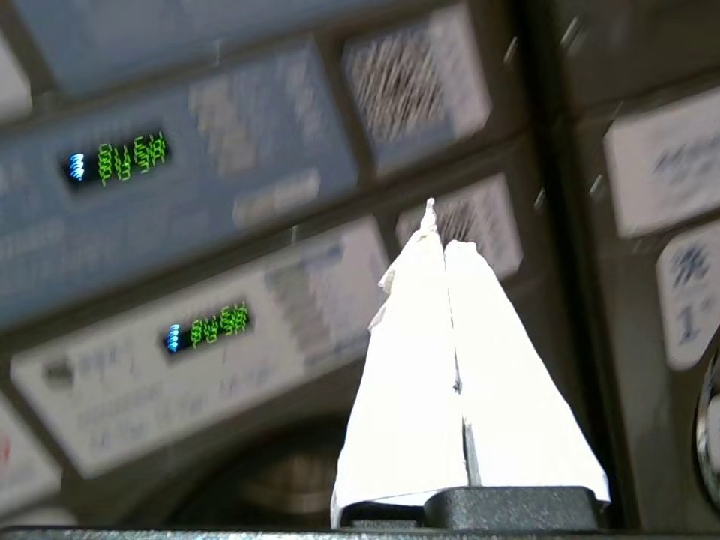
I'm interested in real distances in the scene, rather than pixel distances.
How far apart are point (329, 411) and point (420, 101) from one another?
0.266m

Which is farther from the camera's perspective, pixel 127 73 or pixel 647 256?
pixel 647 256

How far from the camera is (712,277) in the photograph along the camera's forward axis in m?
0.455

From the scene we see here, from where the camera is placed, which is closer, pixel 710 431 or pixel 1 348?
pixel 1 348

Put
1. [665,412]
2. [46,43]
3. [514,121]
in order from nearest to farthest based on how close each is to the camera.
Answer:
[46,43] → [514,121] → [665,412]

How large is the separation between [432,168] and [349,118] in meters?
0.076

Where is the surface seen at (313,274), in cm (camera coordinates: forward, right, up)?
(37.9, -3.6, -0.3)

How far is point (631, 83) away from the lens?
14.86 inches

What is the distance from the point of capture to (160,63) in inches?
12.45

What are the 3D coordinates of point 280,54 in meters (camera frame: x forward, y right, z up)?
(0.330, -0.053, 0.145)

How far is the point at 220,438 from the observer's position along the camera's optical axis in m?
0.405

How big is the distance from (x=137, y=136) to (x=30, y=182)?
0.070 m

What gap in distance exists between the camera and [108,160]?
32.4 cm

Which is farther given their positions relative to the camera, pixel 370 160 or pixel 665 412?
pixel 665 412

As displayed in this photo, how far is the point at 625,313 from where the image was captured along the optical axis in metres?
0.454

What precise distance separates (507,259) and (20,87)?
370 mm

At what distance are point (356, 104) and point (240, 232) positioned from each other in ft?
0.409

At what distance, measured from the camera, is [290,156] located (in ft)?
1.146

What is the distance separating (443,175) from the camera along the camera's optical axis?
384mm

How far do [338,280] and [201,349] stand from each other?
116 mm

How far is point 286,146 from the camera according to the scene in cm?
34.6

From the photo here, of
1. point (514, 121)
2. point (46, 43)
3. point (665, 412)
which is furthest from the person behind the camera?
point (665, 412)

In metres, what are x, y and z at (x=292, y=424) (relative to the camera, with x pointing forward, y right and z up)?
(0.417, -0.057, -0.131)
